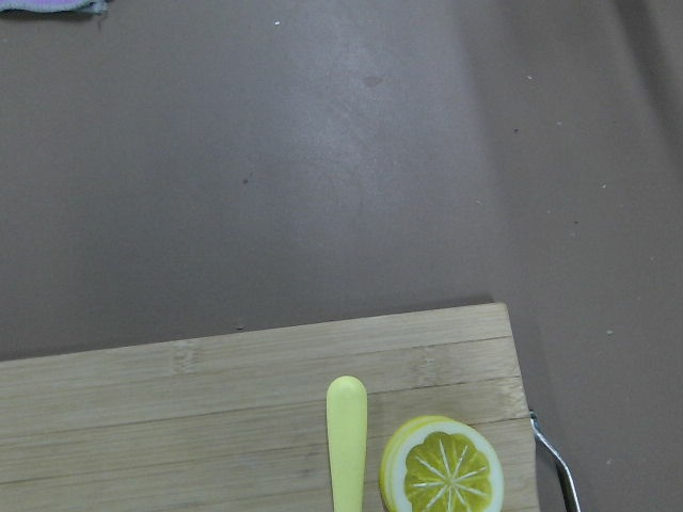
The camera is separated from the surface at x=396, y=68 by 34.6 centimetres.
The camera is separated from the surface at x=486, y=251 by 31.3 centimetres.
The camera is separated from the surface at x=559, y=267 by 31.1 centimetres.
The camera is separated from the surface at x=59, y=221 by 31.1 centimetres.
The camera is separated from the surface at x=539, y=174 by 32.8 centimetres.
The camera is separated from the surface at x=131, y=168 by 32.2 centimetres.
